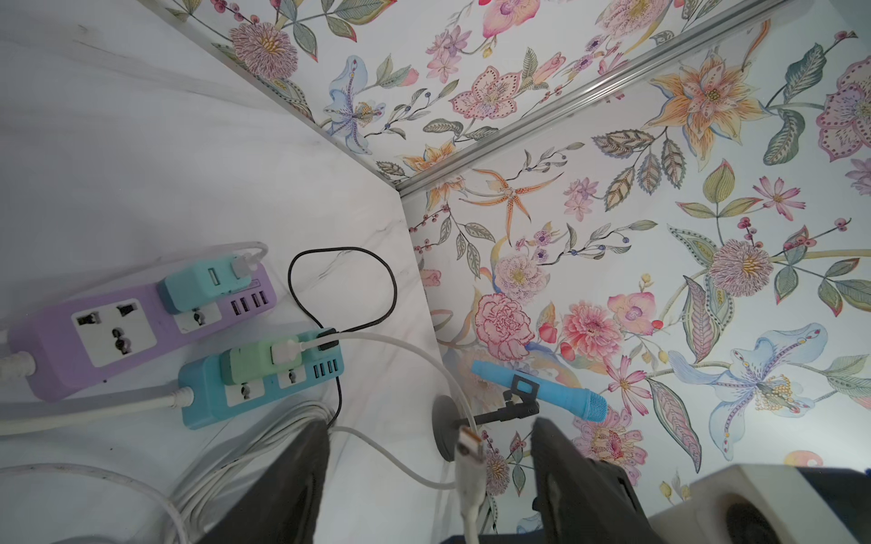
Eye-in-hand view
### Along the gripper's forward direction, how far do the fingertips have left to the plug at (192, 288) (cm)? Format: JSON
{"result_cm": 11.8}

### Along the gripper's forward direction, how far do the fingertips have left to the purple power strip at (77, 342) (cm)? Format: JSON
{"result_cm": 7.6}

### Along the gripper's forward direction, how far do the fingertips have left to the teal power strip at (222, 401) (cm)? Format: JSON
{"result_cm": 10.3}

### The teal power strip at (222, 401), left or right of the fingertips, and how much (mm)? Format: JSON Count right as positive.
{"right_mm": -161}

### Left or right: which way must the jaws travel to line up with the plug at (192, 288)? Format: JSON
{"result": "left"}

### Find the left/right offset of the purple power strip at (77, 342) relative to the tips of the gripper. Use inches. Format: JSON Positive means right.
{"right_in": -8.1}

